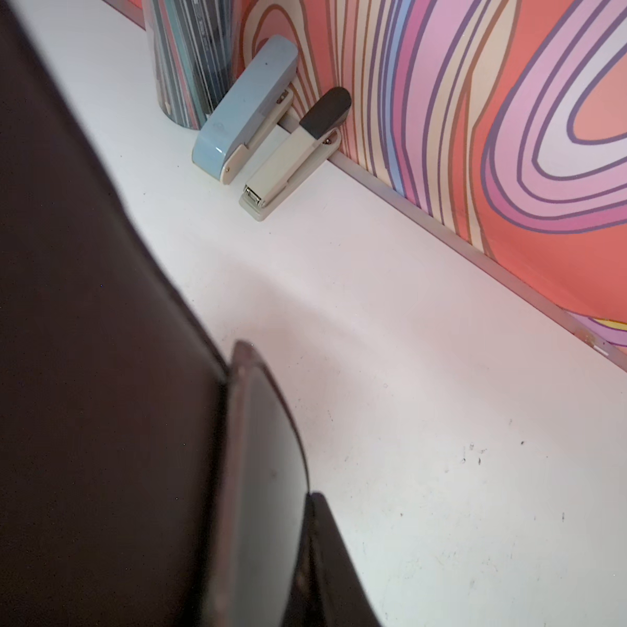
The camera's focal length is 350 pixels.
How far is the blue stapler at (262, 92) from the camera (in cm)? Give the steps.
True size ≈ 15.5 cm
Edge pixels: (204, 169), (297, 49)
Size in the image = √((297 - 204)² + (169 - 49)²) = 152 px
Distance from the camera = focal length · true size / size in the image = 350 · 15.5 / 152 = 35.7 cm
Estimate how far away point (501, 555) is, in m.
0.330
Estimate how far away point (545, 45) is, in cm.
27.8
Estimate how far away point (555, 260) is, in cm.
40.7
